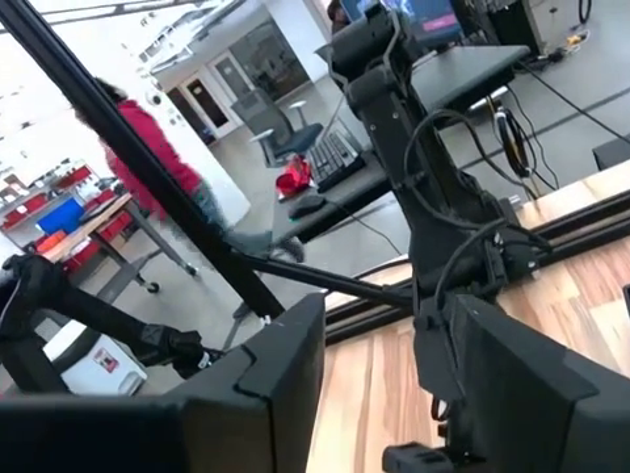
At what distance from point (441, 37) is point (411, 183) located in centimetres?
63.9

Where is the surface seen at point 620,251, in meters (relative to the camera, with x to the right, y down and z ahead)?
(0.404, 0.020, 0.530)

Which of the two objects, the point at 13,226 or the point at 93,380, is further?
the point at 13,226

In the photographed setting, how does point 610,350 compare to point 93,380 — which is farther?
point 93,380

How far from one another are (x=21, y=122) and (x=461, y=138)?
4.178 meters

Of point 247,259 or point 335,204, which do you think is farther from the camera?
point 335,204

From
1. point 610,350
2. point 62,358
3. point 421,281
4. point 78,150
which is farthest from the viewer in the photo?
point 78,150

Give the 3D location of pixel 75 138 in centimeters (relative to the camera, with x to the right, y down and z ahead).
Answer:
(-250.5, -102.9, 467.7)

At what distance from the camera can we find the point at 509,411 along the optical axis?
73 mm

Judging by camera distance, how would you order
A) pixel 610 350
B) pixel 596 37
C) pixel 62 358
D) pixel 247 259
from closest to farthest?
pixel 610 350
pixel 247 259
pixel 62 358
pixel 596 37

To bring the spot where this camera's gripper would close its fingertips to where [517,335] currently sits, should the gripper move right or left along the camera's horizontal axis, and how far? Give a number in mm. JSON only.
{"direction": "right", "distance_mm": 18}

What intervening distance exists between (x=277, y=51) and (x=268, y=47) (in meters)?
0.105

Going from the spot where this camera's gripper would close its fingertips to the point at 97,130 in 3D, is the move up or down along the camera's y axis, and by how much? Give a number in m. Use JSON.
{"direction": "up", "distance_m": 0.160}

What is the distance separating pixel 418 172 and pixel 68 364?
112.14 inches

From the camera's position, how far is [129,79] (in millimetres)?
3842

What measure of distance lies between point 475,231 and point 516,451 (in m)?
0.325

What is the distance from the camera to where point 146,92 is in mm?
3932

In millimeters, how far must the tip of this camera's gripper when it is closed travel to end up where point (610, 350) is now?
464

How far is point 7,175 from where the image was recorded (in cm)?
424.3

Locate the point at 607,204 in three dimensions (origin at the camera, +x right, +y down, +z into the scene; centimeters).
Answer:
(42.6, -4.7, 58.6)

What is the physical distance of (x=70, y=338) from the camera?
8.986ft

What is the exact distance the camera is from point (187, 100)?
15.659 ft

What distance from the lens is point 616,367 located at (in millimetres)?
422

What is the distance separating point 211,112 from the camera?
4.851 metres

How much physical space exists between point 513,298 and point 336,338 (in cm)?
30.2

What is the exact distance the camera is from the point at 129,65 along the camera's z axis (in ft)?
12.641

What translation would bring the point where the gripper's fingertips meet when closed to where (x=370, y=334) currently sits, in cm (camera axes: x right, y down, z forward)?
(7.5, 14.4, 59.6)
